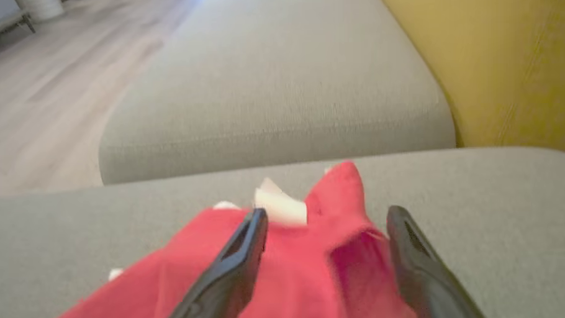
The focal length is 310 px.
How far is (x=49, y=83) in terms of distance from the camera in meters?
1.686

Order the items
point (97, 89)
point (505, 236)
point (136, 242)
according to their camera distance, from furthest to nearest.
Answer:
point (97, 89)
point (136, 242)
point (505, 236)

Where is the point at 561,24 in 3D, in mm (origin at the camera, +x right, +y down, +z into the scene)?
(289, -142, 291)

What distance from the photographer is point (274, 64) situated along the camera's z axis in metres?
0.532

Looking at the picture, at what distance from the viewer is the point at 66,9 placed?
304.7cm

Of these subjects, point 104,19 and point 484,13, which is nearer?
point 484,13

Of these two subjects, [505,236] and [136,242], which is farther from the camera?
[136,242]

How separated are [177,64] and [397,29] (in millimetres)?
432

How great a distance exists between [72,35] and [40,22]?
2.502 feet

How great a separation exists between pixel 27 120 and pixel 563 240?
1.761m

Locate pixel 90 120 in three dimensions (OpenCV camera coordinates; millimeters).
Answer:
(-742, -147, 1304)

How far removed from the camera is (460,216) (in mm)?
231

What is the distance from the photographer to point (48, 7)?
2743 mm

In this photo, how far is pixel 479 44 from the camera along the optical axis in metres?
0.392

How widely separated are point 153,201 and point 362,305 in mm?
231

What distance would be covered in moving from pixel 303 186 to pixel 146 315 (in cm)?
17.1

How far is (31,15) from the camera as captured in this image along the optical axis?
8.925 ft

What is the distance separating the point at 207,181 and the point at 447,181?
243 millimetres

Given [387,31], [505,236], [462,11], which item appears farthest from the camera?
[387,31]

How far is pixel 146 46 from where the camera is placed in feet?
6.190

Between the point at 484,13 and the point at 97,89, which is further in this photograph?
the point at 97,89

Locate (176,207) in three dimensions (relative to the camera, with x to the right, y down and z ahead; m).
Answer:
(-0.098, 0.045, 0.296)

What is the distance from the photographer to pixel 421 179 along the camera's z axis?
278 mm
